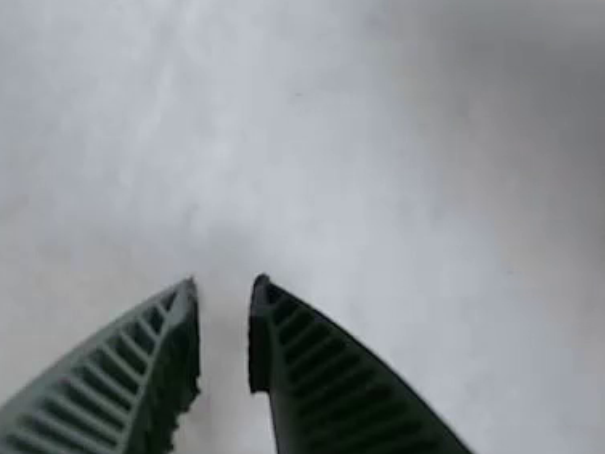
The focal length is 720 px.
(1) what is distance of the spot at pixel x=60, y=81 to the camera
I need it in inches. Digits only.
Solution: 6.7
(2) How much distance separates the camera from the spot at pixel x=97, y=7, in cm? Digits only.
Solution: 17.2
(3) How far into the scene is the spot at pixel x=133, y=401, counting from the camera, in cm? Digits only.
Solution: 10.0
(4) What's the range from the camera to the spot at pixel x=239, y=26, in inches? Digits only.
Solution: 6.5
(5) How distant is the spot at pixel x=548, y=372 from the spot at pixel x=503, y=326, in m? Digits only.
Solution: 0.011
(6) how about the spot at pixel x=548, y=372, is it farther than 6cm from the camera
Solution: Yes.
